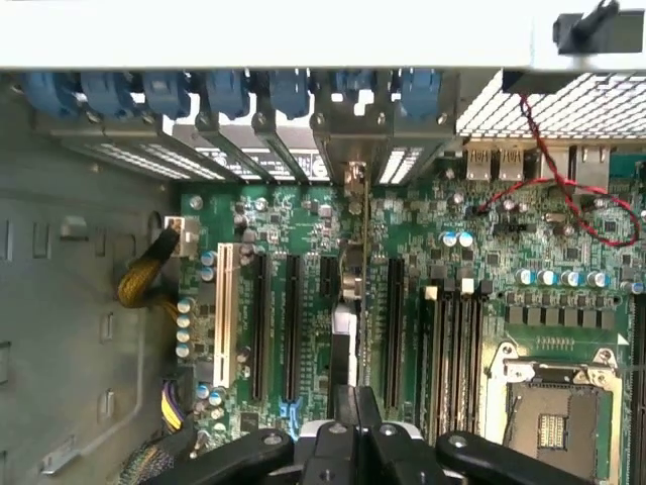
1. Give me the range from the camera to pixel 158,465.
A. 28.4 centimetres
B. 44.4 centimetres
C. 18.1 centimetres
C.
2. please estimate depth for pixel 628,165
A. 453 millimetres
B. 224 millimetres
B.
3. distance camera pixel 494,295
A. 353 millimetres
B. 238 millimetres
B.
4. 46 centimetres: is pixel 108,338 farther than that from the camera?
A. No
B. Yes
A.
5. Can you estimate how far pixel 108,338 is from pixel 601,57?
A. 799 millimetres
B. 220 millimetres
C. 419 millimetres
B.
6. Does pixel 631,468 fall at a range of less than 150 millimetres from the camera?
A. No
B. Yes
A.
